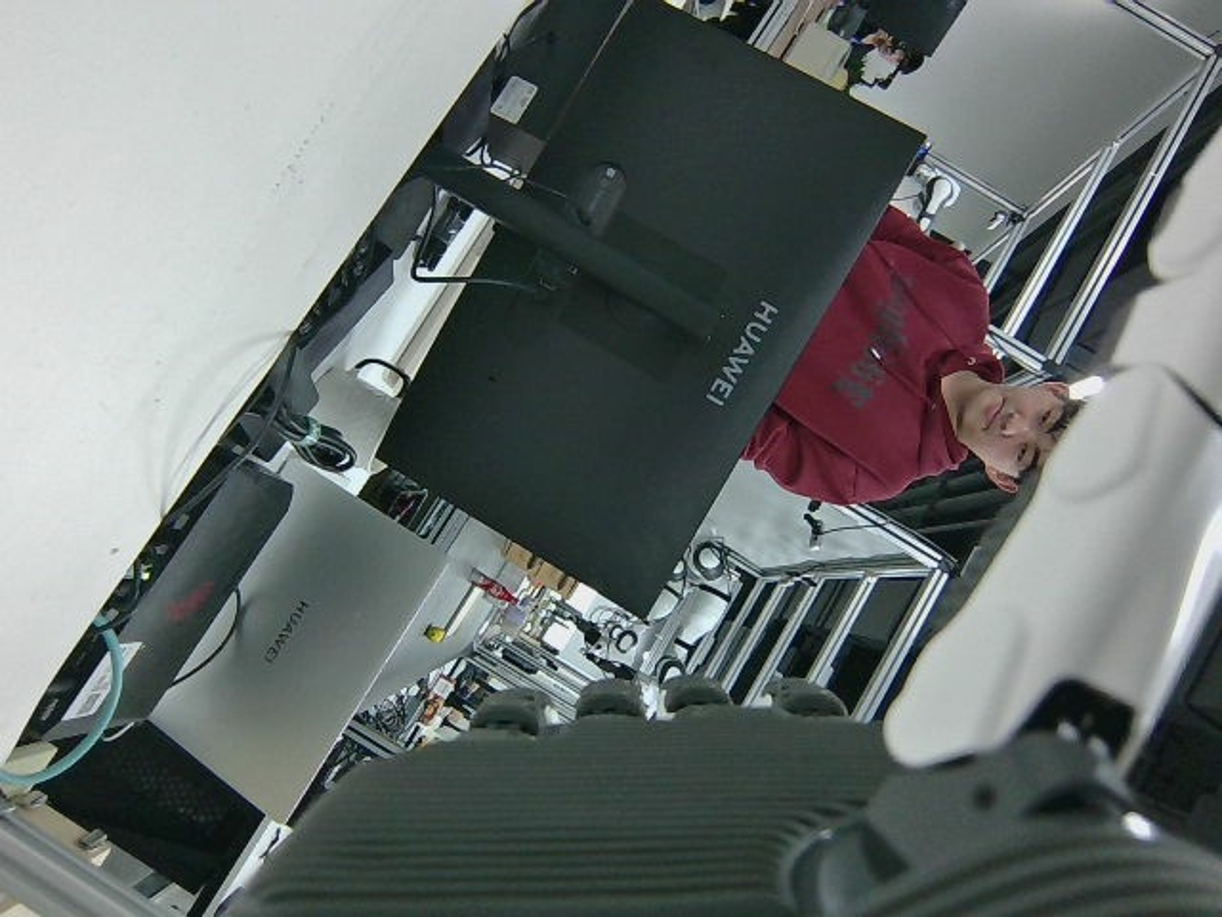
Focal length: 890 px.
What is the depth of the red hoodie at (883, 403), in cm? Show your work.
Actual size ≈ 50.9 cm
Opposite edges: (827, 499), (969, 259)
Size in the image = sqrt((969 - 827)^2 + (499 - 259)^2) = 279 px
Depth = focal length * actual size / size in the image = 890 * 50.9 / 279 = 162.4 cm
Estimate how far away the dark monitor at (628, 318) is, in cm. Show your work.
Actual size ≈ 52.4 cm
Opposite edges: (504, 532), (779, 62)
Size in the image = sqrt((779 - 504)^2 + (532 - 62)^2) = 545 px
Depth = focal length * actual size / size in the image = 890 * 52.4 / 545 = 85.6 cm
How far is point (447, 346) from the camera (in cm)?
87.0
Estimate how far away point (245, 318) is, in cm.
56.8
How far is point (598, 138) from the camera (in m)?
0.860
